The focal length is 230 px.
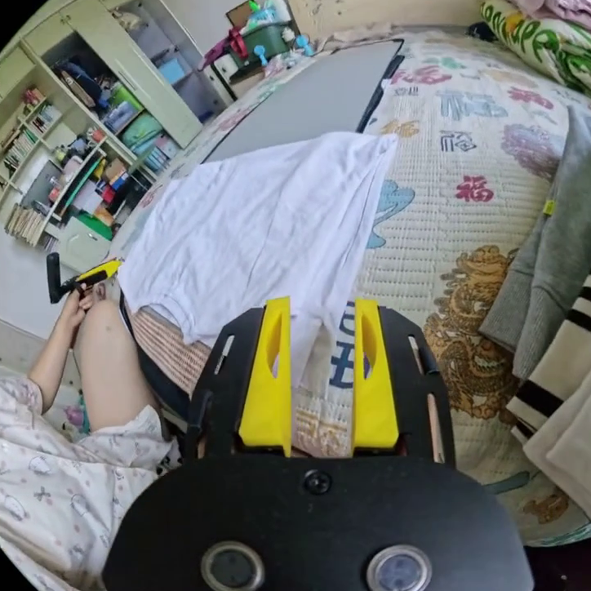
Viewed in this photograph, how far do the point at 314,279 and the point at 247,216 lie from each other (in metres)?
0.196

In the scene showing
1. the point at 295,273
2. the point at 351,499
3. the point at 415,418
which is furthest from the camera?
the point at 295,273

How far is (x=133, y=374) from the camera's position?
52.9cm

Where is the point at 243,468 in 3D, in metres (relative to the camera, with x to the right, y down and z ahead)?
(-0.014, 0.042, 0.046)

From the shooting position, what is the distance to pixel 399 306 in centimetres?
23.0

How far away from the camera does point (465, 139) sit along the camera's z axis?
0.916 ft

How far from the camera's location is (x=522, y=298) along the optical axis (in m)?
0.146

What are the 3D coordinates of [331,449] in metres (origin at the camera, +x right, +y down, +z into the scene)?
(0.036, 0.163, 0.209)

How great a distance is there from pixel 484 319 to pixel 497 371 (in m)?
0.054

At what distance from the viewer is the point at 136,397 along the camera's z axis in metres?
0.507

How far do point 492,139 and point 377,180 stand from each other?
0.250 metres

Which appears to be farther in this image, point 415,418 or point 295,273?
point 295,273

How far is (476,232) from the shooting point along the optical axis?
218 millimetres

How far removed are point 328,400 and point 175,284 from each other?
358mm

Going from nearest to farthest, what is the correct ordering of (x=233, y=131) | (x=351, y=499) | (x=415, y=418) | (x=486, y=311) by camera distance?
1. (x=351, y=499)
2. (x=415, y=418)
3. (x=486, y=311)
4. (x=233, y=131)

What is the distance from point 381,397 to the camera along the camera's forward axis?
0.066 metres

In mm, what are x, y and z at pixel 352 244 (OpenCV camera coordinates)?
(72, -66, 283)

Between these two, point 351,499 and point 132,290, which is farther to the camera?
point 132,290

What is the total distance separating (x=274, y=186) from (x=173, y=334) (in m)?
0.318

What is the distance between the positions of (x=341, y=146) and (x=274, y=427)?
0.446 metres

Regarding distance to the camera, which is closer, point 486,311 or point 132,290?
point 486,311

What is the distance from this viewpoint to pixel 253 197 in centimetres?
41.1

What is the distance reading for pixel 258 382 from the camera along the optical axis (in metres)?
0.075
